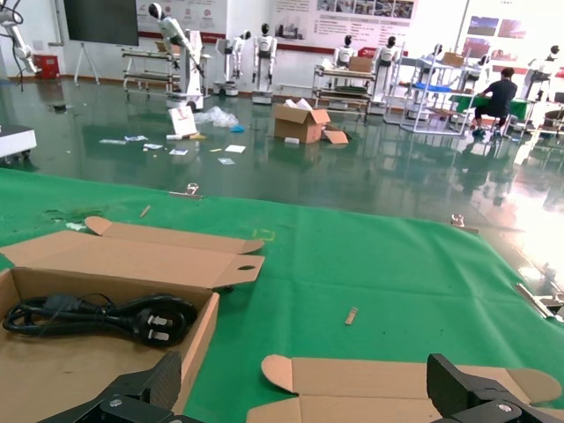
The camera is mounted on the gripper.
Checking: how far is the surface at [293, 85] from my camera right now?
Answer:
594 cm
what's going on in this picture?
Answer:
two dark gripper parts sit over a green-covered surface with open cardboard boxes, one holding a black cable, in a big room with several robots in the background.
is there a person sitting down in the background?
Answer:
yes, someone in dark clothes is sitting at the right side of the room.
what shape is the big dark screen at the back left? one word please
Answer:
rectangular
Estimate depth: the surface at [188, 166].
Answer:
323 cm
